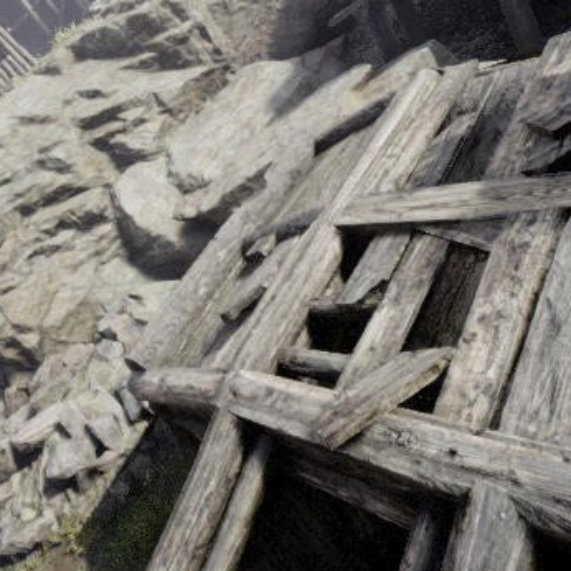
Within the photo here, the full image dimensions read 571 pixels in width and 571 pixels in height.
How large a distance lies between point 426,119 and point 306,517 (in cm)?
428

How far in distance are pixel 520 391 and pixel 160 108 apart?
13.8 m

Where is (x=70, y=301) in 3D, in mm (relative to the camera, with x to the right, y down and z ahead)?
(-5543, 398, 12879)

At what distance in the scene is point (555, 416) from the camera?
3027 millimetres

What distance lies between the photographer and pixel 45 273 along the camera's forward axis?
13.0 m

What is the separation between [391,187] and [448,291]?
5.06 feet

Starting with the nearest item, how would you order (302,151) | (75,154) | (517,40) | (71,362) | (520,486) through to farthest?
(520,486)
(302,151)
(517,40)
(71,362)
(75,154)

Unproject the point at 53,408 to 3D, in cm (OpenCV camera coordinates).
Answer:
(-503, 265, 1093)

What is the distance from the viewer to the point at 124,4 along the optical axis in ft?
49.2

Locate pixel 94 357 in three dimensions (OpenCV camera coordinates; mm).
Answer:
(-4507, 1676, 11971)

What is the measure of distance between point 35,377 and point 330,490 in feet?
34.3

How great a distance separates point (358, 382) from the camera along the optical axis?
153 inches

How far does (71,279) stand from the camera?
13167 millimetres

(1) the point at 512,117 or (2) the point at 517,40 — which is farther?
(2) the point at 517,40

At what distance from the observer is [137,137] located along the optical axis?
14269mm

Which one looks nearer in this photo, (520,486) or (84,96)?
(520,486)

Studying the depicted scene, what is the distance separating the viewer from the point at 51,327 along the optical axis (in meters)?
12.5

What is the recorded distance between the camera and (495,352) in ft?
11.6

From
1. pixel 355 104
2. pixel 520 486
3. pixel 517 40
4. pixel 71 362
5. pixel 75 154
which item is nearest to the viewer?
pixel 520 486

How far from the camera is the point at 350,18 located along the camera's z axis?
18612 millimetres

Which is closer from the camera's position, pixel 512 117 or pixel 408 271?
pixel 408 271

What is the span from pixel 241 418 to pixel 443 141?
344 cm

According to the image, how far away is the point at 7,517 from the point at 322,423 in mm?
9808
